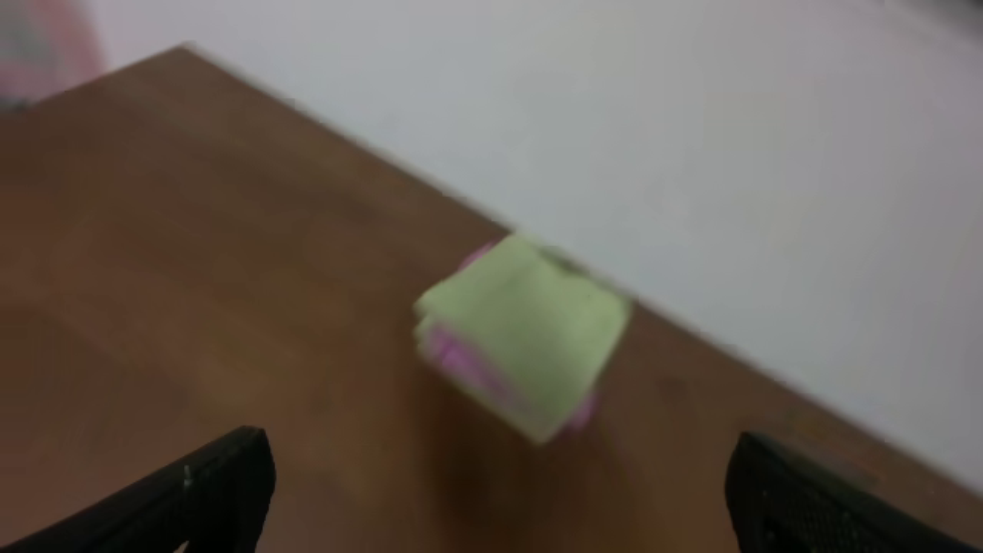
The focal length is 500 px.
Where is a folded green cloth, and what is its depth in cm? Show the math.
Position in the image: (519, 334)
Edge pixels: (451, 276), (596, 379)
Size in pixels = √((596 − 451)² + (379 − 276)²) = 178 px
Real size ≈ 16.1 cm
Depth = focal length × real size ÷ size in pixels = 500 × 16.1 ÷ 178 = 45.2 cm
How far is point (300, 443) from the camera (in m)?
0.392
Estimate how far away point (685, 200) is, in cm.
54.5
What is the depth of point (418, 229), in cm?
56.9
